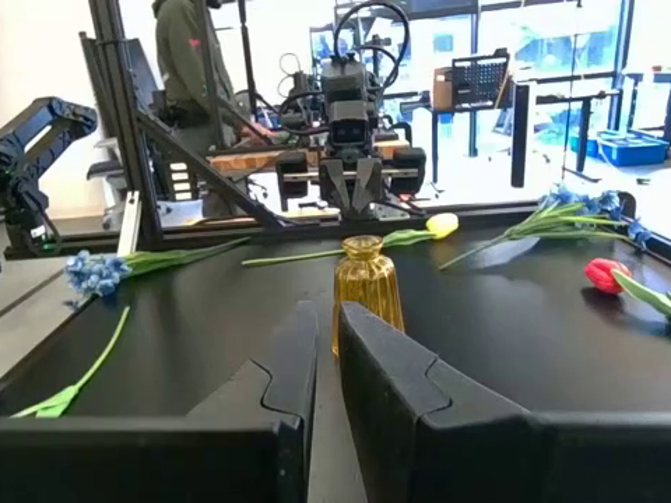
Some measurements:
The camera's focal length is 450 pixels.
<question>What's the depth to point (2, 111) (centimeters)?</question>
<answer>Roughly 382.9 cm.</answer>
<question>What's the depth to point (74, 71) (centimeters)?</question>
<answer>Roughly 375.1 cm.</answer>
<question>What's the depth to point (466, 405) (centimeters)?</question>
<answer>Roughly 6.2 cm.</answer>
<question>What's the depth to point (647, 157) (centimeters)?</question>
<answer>Roughly 375.0 cm.</answer>
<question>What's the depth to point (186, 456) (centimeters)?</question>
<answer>Roughly 3.3 cm.</answer>
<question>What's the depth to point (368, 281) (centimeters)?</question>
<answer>Roughly 37.9 cm.</answer>
